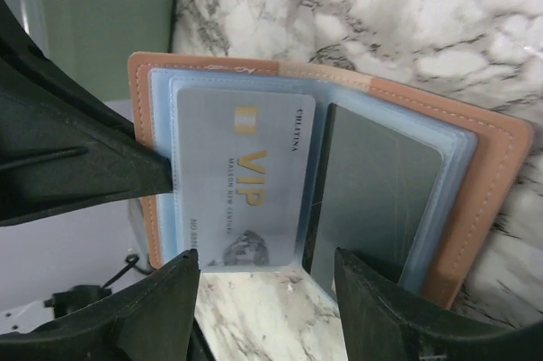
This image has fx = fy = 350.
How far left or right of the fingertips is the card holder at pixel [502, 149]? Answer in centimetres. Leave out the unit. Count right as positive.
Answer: 6.7
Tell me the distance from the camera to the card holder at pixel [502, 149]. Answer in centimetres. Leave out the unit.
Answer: 9.6
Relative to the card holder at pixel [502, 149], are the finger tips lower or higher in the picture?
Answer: lower
